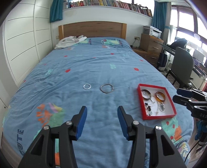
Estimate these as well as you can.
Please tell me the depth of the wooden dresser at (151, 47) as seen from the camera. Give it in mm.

1427 millimetres

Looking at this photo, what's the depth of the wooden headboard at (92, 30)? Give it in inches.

55.5 inches

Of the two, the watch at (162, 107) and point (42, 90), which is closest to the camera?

the watch at (162, 107)

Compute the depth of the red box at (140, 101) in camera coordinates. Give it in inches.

13.6 inches

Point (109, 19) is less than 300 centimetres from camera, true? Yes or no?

yes

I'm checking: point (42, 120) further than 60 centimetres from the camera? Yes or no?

no

